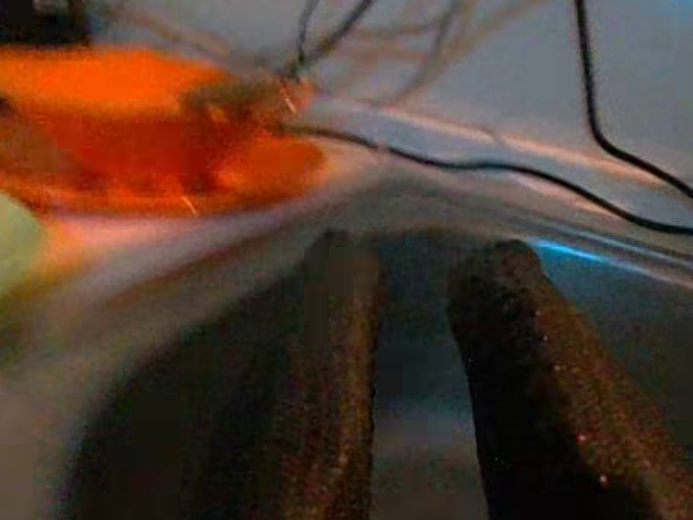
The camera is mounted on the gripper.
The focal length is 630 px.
<question>the depth at the point at [287, 213]?
Options: 9 inches | 15 inches</question>
<answer>15 inches</answer>
<question>Under 20 inches from the camera, the point at [40, 2]?
Options: Yes | No</question>
<answer>No</answer>
<question>The point at [562, 252] and the point at [656, 463]: which one is nearer to the camera?
Options: the point at [562, 252] | the point at [656, 463]</question>
<answer>the point at [656, 463]</answer>
<question>Compute the norm of the vector from the point at [150, 340] to the point at [287, 213].
Options: 11 inches | 6 inches</question>
<answer>6 inches</answer>
